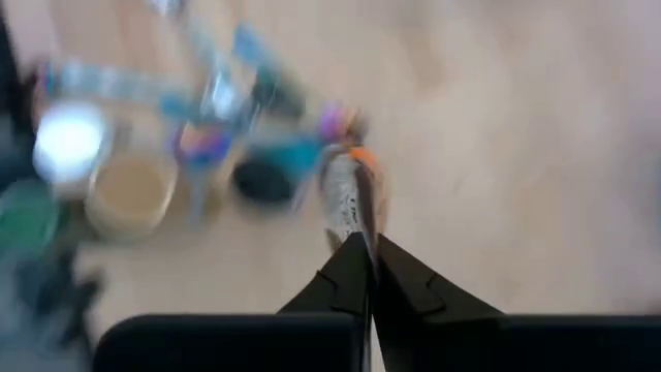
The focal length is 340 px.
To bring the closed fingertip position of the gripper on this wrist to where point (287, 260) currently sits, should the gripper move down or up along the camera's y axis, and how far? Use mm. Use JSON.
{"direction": "down", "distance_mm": 54}

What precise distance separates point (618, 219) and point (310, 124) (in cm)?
33.2

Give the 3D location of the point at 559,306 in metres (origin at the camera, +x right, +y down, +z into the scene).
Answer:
(0.228, 0.121, 0.333)

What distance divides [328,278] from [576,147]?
1.250 ft

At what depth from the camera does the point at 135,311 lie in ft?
1.03

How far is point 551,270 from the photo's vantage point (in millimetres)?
335

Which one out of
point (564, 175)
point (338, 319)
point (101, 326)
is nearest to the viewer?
point (338, 319)

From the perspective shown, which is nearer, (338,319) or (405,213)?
(338,319)

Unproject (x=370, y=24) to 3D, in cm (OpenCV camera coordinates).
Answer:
(3.9, -16.9, 34.7)

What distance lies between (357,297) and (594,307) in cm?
38.8

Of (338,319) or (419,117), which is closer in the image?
(338,319)

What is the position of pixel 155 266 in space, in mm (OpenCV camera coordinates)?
(-170, 76, 318)

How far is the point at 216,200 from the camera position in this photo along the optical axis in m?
0.33

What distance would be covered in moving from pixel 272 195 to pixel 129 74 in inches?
7.36

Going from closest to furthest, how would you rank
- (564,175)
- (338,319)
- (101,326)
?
1. (338,319)
2. (101,326)
3. (564,175)

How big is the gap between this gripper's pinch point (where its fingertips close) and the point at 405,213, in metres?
0.23

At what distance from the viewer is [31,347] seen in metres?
0.30

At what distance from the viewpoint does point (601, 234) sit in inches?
13.41

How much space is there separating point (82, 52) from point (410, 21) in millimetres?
334

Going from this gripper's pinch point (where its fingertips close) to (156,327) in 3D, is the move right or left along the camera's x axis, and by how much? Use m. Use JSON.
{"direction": "left", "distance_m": 0.029}

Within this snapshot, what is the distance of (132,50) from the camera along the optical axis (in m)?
0.33

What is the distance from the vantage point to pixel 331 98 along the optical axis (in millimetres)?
338

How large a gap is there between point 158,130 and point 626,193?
0.48 m

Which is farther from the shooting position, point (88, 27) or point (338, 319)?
point (88, 27)

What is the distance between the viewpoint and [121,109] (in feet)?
1.07

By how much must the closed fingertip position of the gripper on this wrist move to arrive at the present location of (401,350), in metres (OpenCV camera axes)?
(0.004, 0.016, -0.040)

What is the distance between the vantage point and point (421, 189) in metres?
0.34
